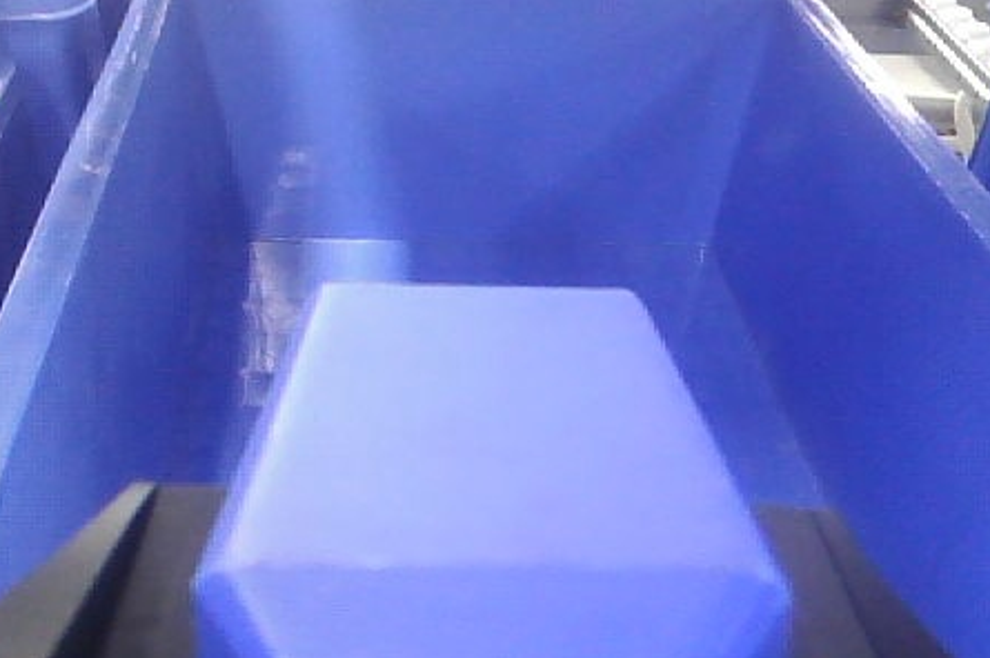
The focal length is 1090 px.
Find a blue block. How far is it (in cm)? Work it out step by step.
Location: (486, 585)
Edges: (196, 602), (786, 602)
Size in pixels = 786 − 196 = 590 px
Actual size ≈ 3.9 cm
Depth = focal length × actual size / size in pixels = 1090 × 3.9 / 590 = 7.2 cm
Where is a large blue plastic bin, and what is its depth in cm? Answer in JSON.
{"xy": [684, 141], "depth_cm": 65.2}
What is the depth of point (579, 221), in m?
0.680
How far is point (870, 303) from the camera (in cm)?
48.8
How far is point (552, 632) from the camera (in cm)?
7.0
